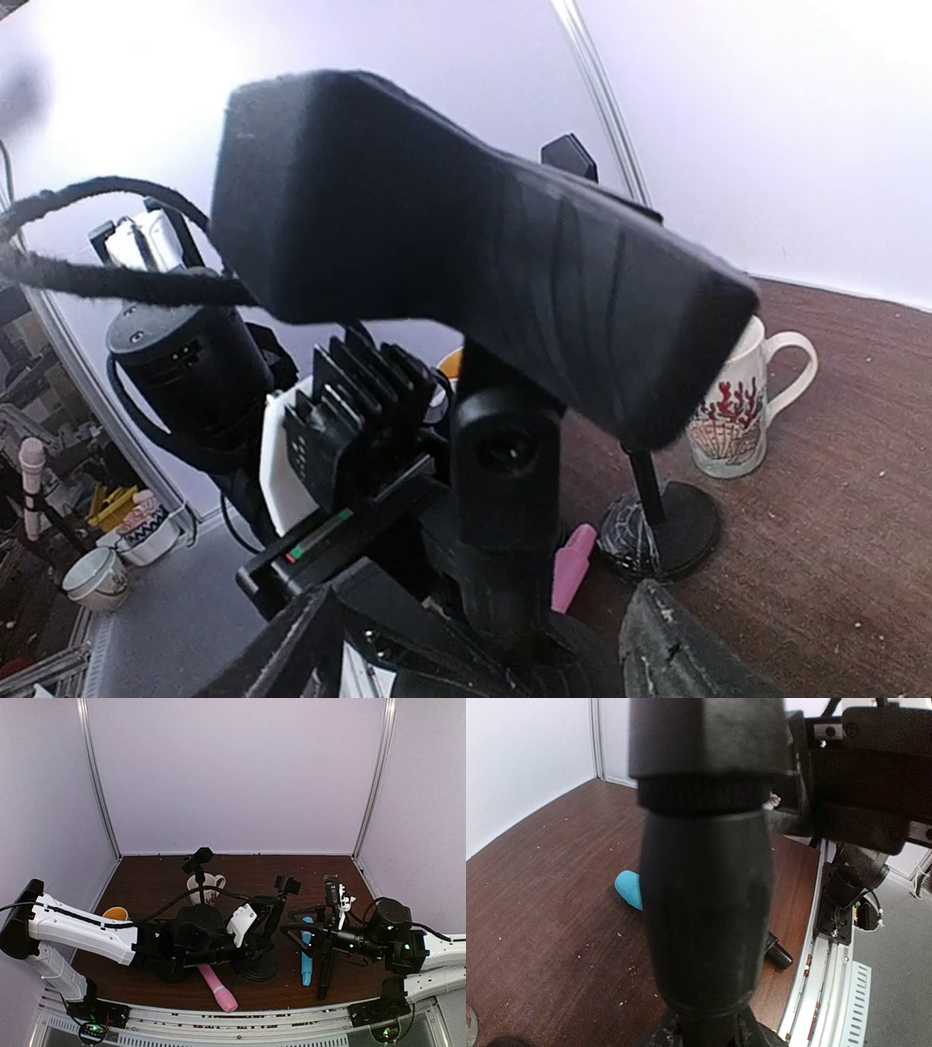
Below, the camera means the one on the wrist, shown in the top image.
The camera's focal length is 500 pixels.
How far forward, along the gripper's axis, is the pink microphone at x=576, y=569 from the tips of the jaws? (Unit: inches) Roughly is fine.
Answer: 8
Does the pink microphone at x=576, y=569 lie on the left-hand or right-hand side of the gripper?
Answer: right
